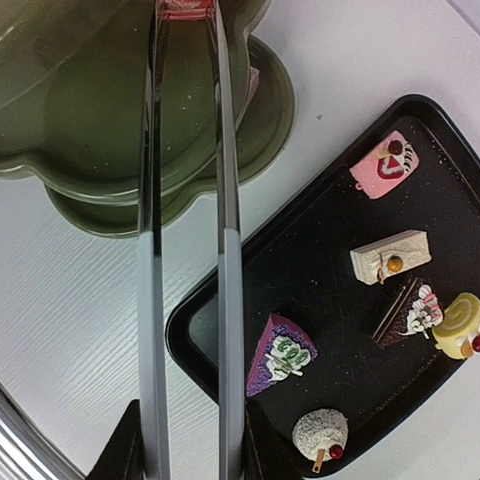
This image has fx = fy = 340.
If every pixel's y were replaced by height minus y, which side would the yellow roll land on, right or left?

right

To slide the white ball until it touches the yellow roll, which way, left or right, must the white ball be pushed as seen in the image?

right

If pixel rows were numbered from the bottom of the photo upward, which of the white ball or the yellow roll would sit on a higher-numbered row?

the yellow roll

If you read the photo like a line of English text, does the white ball come after or before the middle?

after

If the arm jogs its gripper a bit to the right in the camera image, does that move it toward or away from the purple wedge?

toward

